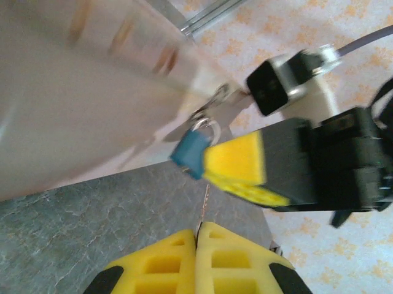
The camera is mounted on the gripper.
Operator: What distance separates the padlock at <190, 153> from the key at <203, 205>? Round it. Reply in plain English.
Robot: In the real scene, the padlock at <190, 153> and the key at <203, 205> are separated by 0.25 metres, point to point.
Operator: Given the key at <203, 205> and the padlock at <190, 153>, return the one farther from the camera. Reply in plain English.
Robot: Comparing how far the key at <203, 205> and the padlock at <190, 153> are from the camera, the farther is the key.
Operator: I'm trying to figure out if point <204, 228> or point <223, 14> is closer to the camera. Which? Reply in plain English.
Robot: Of point <204, 228> and point <223, 14>, the lower depth value goes to point <204, 228>.
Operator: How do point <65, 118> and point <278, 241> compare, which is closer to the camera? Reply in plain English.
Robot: In the comparison between point <65, 118> and point <278, 241>, the closer to the camera is point <65, 118>.
